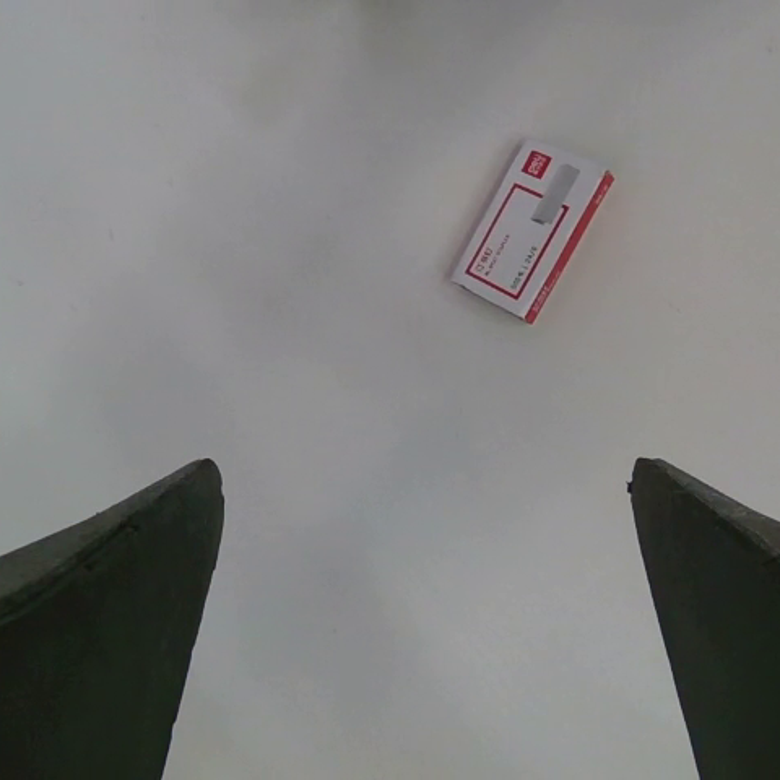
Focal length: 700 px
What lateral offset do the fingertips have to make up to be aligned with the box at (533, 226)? 0.044 m right
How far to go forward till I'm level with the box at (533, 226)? 0.159 m
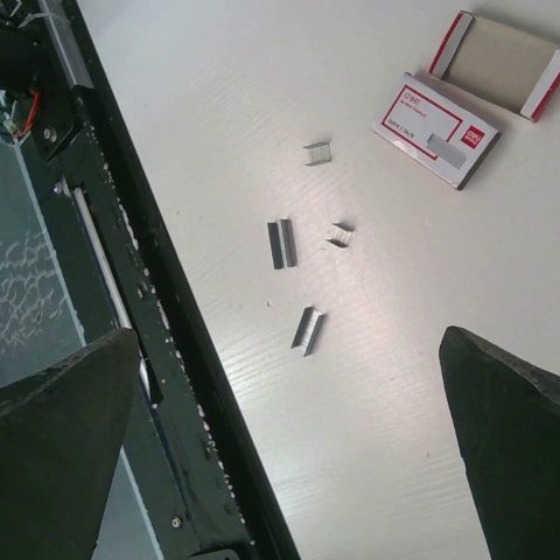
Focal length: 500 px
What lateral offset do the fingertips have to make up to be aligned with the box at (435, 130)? 0.084 m right
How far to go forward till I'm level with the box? 0.169 m
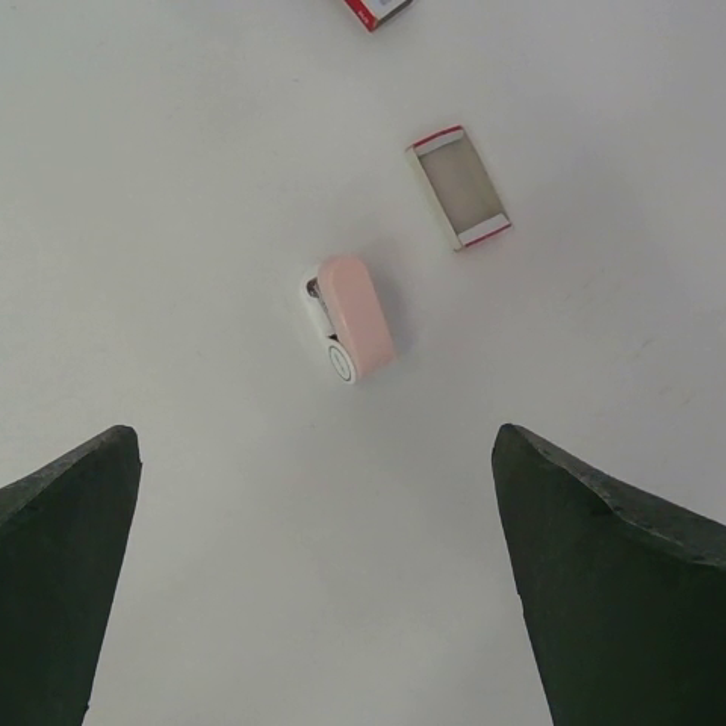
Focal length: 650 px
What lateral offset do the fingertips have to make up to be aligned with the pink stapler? 0.017 m right
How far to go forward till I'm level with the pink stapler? 0.140 m
